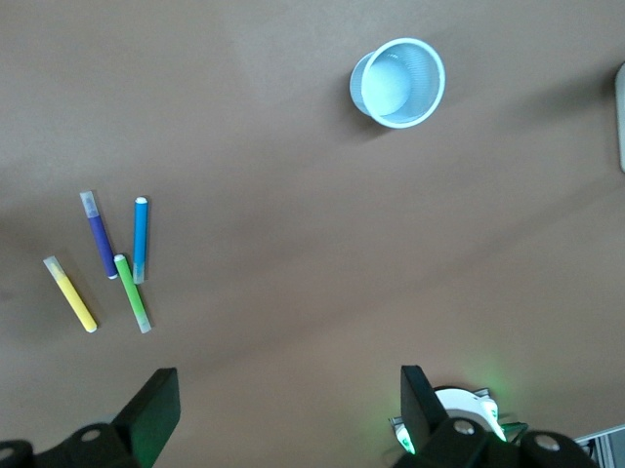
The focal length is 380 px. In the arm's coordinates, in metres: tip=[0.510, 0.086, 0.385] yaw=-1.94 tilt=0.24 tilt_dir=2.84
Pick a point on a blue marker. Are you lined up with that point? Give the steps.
Blue marker: pixel (140, 204)
Where the gripper would land: (299, 180)
Error right in the picture ≈ -0.220 m
Error up in the picture ≈ -0.024 m
Picture right, in the arm's axes = (cos(yaw), sin(yaw)) = (cos(-1.94), sin(-1.94)) = (-0.361, -0.933)
Picture up, in the arm's axes = (-sin(yaw), cos(yaw)) = (0.933, -0.361)
Move = error right · picture right + error up · picture up = -0.220 · (-0.361, -0.933) + (-0.024) · (0.933, -0.361) = (0.057, 0.214) m
New position = tip + move = (0.510, 0.086) + (0.057, 0.214) = (0.567, 0.300) m
Distance to move = √(0.057² + 0.214²) = 0.221 m
Lined up (within 0.02 m)? 0.221 ≥ 0.02, so no
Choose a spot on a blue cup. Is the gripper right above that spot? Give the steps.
Blue cup: pixel (397, 80)
Where the gripper would land: (299, 180)
Error right in the picture ≈ 0.131 m
Error up in the picture ≈ 0.130 m
Picture right, in the arm's axes = (cos(yaw), sin(yaw)) = (cos(-1.94), sin(-1.94)) = (-0.361, -0.933)
Picture up, in the arm's axes = (-sin(yaw), cos(yaw)) = (0.933, -0.361)
Move = error right · picture right + error up · picture up = 0.131 · (-0.361, -0.933) + 0.130 · (0.933, -0.361) = (0.074, -0.169) m
New position = tip + move = (0.510, 0.086) + (0.074, -0.169) = (0.584, -0.083) m
Distance to move = √(0.074² + (-0.169)²) = 0.184 m
Lined up (within 0.02 m)? 0.184 ≥ 0.02, so no
